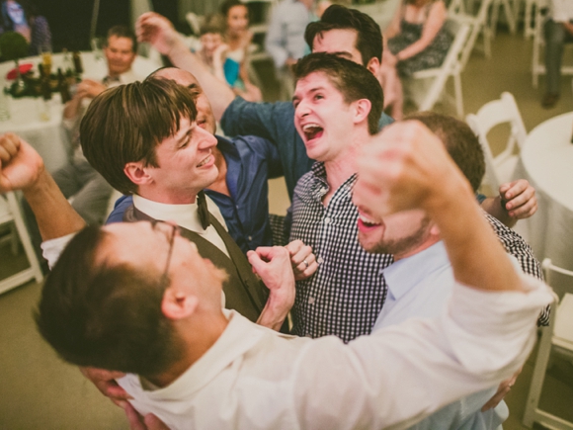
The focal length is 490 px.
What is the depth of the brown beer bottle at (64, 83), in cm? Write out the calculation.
Edge pixels: (61, 69), (62, 102)
Real size: about 24.1 cm
Size in the image = sqrt((62 - 61)^2 + (102 - 69)^2) = 33 px
Distance from the camera = focal length * real size / size in the image = 490 * 24.1 / 33 = 357.8 cm
